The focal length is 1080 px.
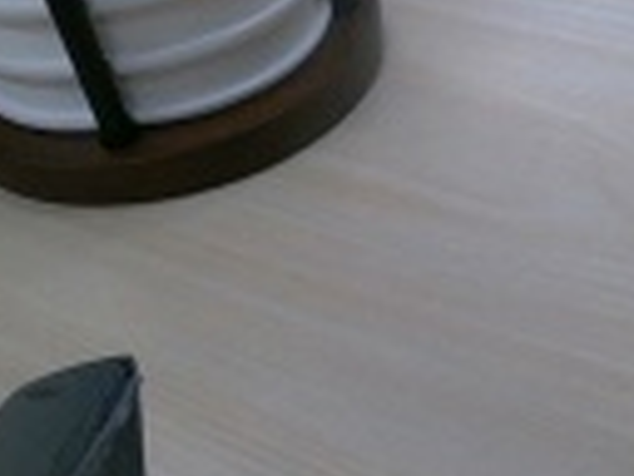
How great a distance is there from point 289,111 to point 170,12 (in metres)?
0.032

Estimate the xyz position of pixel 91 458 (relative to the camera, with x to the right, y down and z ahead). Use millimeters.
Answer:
(-18, 18, 85)

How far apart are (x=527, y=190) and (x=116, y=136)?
0.277ft

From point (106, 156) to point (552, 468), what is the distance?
0.116 metres

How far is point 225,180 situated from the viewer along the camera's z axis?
9.14 inches

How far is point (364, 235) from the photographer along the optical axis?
0.701 ft

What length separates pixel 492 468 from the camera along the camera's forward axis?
0.165m

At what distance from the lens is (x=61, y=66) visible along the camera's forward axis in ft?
0.733

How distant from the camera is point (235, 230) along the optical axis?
0.726 feet

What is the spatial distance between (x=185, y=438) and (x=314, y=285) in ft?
0.133

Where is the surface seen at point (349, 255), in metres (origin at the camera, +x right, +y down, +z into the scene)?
(0.007, 0.004, 0.209)

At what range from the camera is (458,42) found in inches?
10.34

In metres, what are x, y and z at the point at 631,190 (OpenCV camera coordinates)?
(0.062, -0.009, 0.210)

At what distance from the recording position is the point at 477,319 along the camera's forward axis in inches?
7.48

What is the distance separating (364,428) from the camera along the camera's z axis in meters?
0.175

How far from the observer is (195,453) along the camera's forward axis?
178 mm
